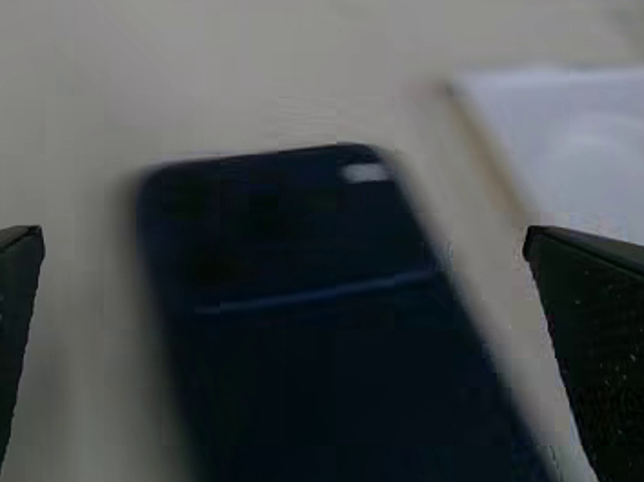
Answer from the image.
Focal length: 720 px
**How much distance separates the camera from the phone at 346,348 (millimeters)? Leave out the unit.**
163

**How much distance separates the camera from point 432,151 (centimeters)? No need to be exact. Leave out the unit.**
22

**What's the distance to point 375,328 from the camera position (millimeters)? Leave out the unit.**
168

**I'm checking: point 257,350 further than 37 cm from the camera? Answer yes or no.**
No.

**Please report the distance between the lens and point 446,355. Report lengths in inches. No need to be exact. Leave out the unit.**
7

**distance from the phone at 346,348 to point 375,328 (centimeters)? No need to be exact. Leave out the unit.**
1

